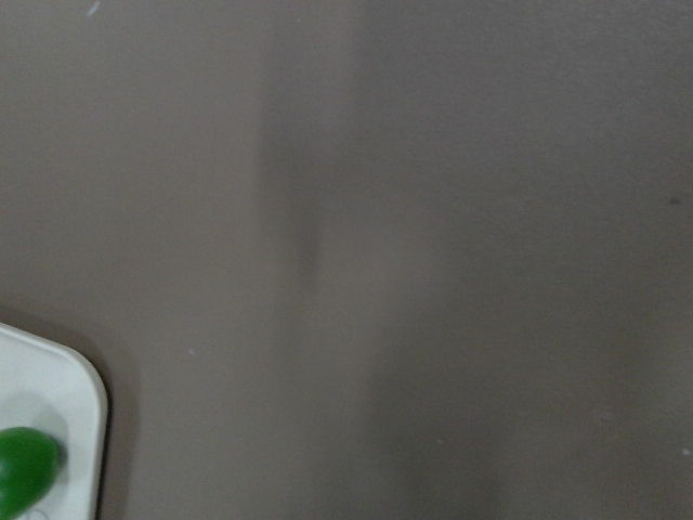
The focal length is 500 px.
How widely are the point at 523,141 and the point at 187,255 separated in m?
0.179

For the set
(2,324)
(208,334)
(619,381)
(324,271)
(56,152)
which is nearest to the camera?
(619,381)

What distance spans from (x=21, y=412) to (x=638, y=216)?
372 millimetres

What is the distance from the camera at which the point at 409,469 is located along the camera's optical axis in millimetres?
244

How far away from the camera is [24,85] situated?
0.297 meters

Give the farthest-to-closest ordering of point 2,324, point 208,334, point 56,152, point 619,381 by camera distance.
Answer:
point 2,324 > point 56,152 > point 208,334 > point 619,381

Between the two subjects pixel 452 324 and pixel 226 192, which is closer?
pixel 452 324

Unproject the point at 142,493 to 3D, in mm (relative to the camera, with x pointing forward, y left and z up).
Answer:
(301, 124, -141)

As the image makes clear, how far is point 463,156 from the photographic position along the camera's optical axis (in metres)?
0.221

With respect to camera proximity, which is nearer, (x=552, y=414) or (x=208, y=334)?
(x=552, y=414)

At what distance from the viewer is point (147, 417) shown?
11.54 inches

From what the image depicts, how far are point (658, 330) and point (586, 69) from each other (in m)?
0.110

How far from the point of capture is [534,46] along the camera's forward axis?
20.8 cm

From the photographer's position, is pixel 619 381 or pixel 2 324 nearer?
pixel 619 381

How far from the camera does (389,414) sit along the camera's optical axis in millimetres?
245

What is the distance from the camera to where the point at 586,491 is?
22.0 cm

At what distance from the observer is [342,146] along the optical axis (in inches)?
9.37

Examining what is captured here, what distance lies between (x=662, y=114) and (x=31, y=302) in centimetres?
35.2

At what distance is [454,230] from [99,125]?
8.12 inches

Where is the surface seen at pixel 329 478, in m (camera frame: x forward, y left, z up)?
(0.259, 0.009, -0.114)

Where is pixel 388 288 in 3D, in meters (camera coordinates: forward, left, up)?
(0.238, -0.019, -0.014)

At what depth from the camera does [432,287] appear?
231mm

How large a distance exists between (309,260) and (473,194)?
0.085 m
